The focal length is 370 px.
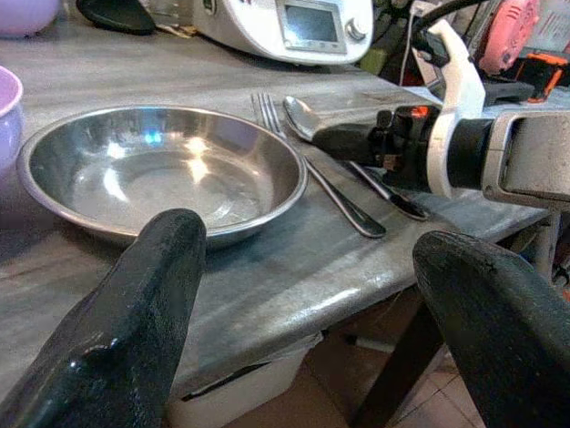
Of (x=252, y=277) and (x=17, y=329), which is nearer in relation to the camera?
(x=17, y=329)

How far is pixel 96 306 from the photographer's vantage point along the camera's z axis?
6.1cm

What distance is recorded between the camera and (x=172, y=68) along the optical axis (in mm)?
472

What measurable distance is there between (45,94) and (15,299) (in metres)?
0.25

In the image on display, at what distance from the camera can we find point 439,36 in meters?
0.25

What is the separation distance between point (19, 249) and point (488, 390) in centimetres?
20.5

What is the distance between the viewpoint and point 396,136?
0.868 ft

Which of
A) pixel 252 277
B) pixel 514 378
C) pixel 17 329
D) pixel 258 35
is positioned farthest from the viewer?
pixel 258 35

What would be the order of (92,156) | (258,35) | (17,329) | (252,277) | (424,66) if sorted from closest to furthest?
(17,329), (252,277), (92,156), (424,66), (258,35)

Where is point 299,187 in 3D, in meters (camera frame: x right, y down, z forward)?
(0.009, -0.016, 0.224)

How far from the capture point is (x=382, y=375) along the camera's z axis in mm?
738

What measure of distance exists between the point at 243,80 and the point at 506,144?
35.5 cm

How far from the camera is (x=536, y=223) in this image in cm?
32.9

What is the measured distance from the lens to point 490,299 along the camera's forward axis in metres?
0.07

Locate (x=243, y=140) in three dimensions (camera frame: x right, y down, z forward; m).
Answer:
(-0.031, -0.055, 0.278)

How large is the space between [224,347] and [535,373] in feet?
0.41

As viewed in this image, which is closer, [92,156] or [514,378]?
[514,378]

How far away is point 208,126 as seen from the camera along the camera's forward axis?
0.921 ft

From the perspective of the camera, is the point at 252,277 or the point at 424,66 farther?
the point at 424,66

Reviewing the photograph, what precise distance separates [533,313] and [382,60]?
36.32 inches

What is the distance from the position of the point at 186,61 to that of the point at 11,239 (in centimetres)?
39.6

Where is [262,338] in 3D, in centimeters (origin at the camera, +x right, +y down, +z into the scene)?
(-1.0, 5.7, 16.9)

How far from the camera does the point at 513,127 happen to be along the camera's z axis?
215 mm
